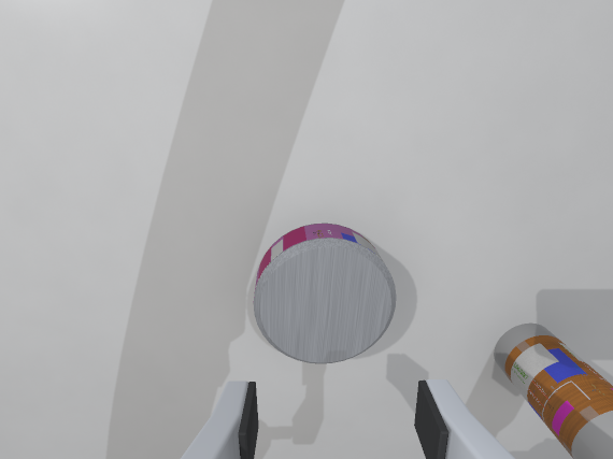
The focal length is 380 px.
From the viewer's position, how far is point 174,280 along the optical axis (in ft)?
0.805

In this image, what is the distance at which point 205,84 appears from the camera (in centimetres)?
20.9

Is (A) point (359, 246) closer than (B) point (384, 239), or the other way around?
(A) point (359, 246)

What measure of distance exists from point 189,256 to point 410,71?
17.1 cm

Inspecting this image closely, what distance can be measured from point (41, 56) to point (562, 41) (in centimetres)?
28.1

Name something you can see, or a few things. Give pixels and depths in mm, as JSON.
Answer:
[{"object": "can", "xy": [323, 293], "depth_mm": 216}, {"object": "bottle", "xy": [579, 409], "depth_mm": 206}]

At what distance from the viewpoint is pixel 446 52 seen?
0.693ft

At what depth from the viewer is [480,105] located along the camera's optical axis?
0.728ft

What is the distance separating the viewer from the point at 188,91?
0.209 metres

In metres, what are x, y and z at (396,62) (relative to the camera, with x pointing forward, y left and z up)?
(0.211, -0.049, 0.092)

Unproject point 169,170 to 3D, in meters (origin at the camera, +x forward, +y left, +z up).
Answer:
(0.222, 0.081, 0.035)

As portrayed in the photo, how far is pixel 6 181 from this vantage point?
218 millimetres

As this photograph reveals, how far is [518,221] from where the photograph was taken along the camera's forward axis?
247mm

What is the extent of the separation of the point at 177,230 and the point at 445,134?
17.2 cm

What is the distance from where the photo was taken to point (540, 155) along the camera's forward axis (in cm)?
23.4

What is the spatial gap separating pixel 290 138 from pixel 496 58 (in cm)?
12.2

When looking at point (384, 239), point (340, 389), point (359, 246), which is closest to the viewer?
point (359, 246)
